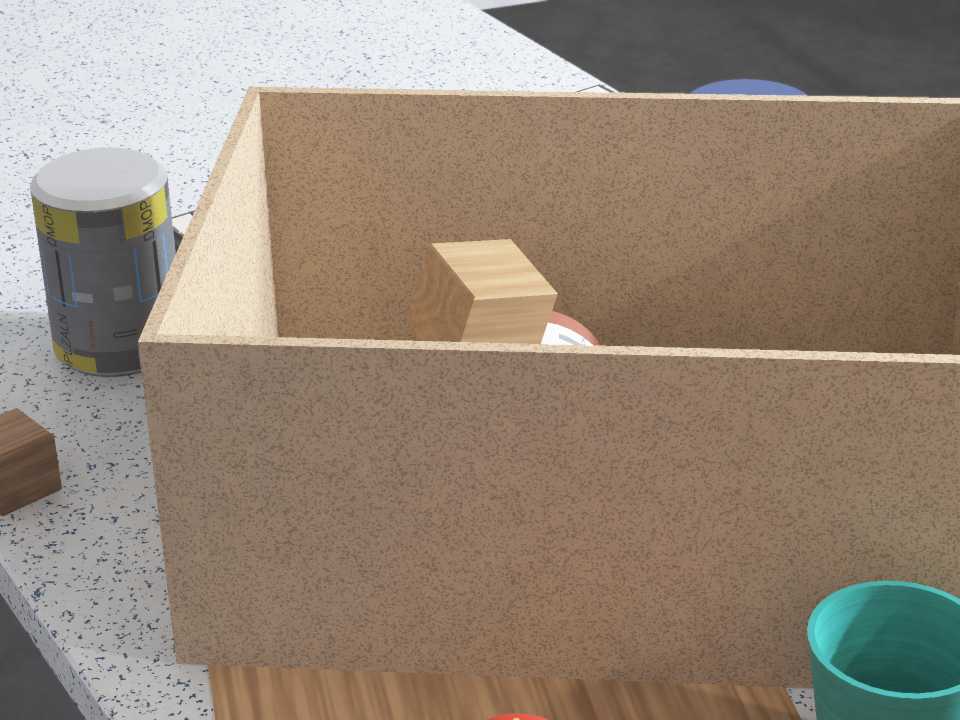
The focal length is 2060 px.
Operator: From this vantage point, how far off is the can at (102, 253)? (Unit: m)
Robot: 1.104
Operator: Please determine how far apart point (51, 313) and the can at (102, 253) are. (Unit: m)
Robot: 0.062
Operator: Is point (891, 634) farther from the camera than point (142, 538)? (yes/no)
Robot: No
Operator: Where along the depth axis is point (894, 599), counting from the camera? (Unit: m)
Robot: 0.854
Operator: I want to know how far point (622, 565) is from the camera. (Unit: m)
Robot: 0.886
